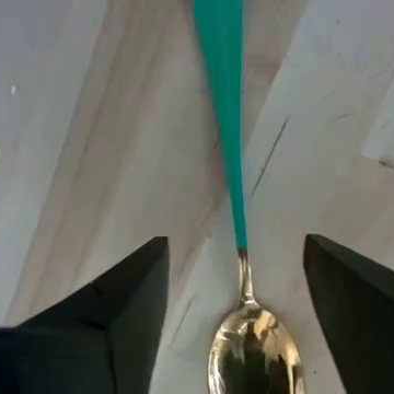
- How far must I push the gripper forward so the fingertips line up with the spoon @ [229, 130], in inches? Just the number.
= 2.1
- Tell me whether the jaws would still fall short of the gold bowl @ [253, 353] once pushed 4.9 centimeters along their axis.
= no
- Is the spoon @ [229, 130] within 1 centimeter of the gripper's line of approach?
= no
